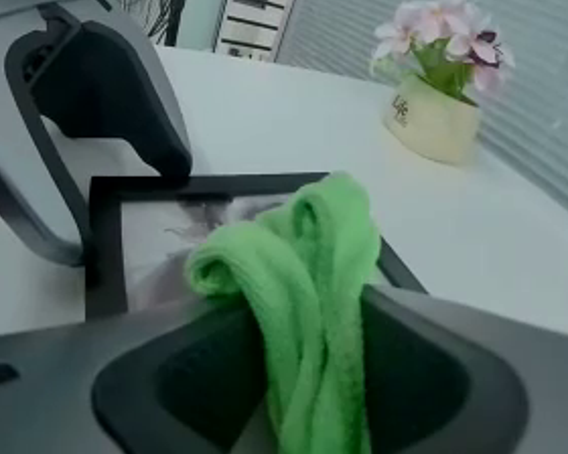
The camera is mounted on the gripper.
Is the green cloth at (311, 294) more remote from the camera than pixel (516, 169)? (yes/no)

No.

How far is pixel (100, 150) from me, looking through this camera in cm?

17.8 centimeters.

Guess how far pixel (67, 161) is from the lens. Give it in cm.

16.4 centimeters.

Estimate the distance from the camera to pixel (424, 29). Give it in cm.

23.2 centimeters.

Figure out whether pixel (248, 236) or pixel (321, 177) is nearer the camera.

Pixel (248, 236).

